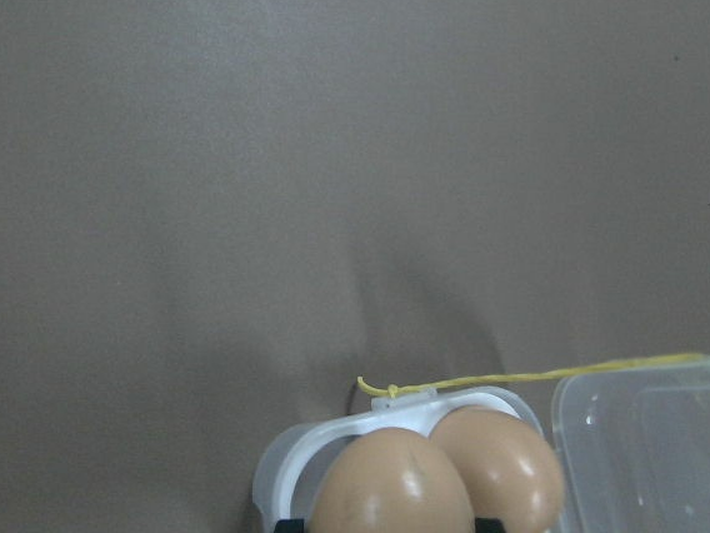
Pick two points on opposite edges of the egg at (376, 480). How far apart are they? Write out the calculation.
Real size ≈ 3.6 cm
Opposite edges: (324, 480), (461, 480)
Size in the image = 461 − 324 = 137 px
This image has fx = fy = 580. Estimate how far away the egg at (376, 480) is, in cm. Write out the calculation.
Depth = focal length × real size / size in the image = 580 × 3.6 / 137 = 15.2 cm
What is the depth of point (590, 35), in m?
0.34
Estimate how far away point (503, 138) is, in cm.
29.3
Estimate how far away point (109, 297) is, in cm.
20.2
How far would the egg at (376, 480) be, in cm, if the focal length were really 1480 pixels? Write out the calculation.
Depth = focal length × real size / size in the image = 1480 × 3.6 / 137 = 38.9 cm
